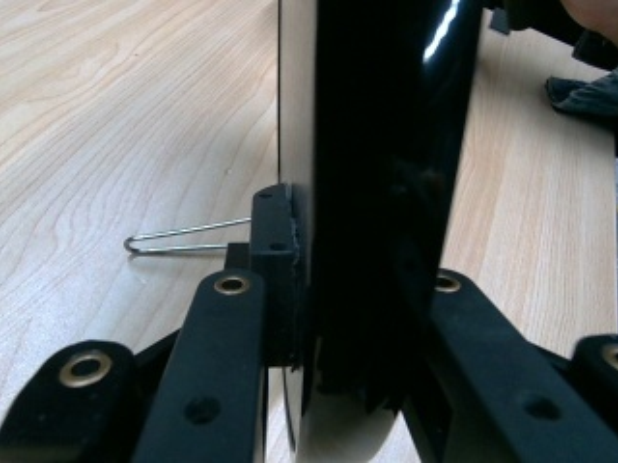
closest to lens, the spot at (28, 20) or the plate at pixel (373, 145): the plate at pixel (373, 145)
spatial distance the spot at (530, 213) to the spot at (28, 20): 14 in
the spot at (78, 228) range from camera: 8 in
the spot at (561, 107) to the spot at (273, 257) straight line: 14 in
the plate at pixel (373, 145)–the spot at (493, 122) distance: 12 in
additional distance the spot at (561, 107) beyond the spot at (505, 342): 12 in
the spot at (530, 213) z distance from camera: 11 in
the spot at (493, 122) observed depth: 13 in
